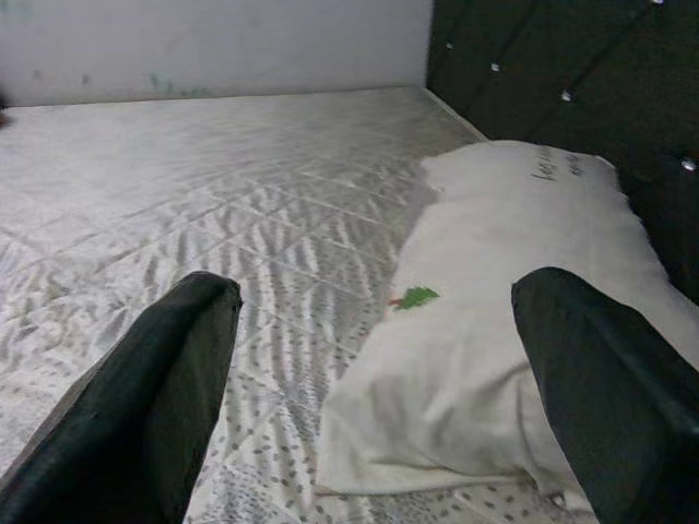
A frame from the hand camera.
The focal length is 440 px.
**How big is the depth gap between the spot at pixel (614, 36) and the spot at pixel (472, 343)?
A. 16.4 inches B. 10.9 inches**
B.

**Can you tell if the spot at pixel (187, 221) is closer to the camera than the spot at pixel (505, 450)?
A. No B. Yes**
A.

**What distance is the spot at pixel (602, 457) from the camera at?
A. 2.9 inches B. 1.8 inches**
A.

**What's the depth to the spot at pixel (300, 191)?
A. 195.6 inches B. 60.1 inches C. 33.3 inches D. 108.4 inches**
C.

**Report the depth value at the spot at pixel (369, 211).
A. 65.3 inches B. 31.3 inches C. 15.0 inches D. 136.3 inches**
B.

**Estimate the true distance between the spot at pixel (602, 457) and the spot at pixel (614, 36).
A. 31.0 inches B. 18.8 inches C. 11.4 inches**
A.

